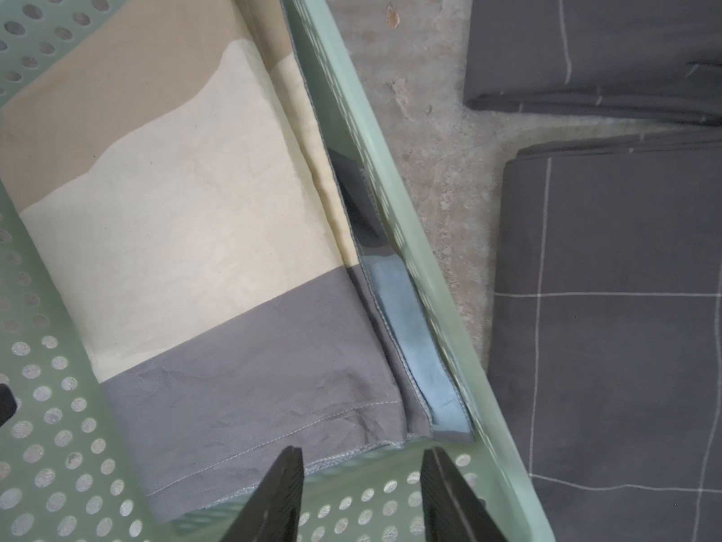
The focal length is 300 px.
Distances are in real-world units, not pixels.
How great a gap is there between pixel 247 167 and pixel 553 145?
6.71 inches

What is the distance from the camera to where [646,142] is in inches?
6.46

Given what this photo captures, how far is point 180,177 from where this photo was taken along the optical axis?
0.169 metres

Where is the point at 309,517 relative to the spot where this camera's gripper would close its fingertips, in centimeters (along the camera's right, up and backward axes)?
(-3.2, -8.0, -7.8)

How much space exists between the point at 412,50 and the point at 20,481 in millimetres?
316

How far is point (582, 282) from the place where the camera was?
0.173m

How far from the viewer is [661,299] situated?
16.6 centimetres

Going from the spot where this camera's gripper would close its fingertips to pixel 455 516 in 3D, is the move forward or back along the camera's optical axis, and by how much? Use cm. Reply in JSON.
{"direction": "back", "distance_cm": 3.1}

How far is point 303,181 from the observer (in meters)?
0.166

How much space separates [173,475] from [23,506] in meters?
0.070

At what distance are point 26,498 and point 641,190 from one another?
371mm

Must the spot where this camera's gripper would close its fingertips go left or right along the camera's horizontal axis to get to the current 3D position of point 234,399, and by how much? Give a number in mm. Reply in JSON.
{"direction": "left", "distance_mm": 75}

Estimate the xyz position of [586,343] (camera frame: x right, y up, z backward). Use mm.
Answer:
(132, -39, -174)

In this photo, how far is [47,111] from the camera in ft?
0.593

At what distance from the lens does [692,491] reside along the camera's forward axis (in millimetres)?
169

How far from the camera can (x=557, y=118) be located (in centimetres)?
17.3

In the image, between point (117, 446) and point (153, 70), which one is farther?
point (117, 446)

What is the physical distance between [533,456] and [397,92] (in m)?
0.224

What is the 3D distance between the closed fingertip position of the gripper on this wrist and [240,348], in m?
0.106

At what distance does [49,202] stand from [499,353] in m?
0.285

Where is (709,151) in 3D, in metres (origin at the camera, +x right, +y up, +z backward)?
(0.186, 0.059, -0.160)

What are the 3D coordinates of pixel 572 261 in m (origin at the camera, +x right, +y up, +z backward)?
(0.122, 0.005, -0.173)

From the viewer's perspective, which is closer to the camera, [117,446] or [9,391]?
[9,391]

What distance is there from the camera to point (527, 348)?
180 millimetres
